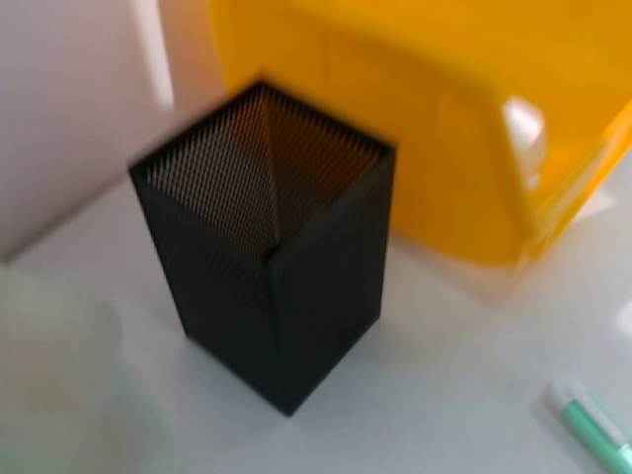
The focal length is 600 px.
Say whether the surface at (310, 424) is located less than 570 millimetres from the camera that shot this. yes
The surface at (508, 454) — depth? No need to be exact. 256 millimetres
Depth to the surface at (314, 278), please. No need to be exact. 221 millimetres
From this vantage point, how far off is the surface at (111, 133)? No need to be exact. 357 millimetres
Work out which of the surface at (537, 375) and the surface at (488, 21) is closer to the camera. the surface at (537, 375)
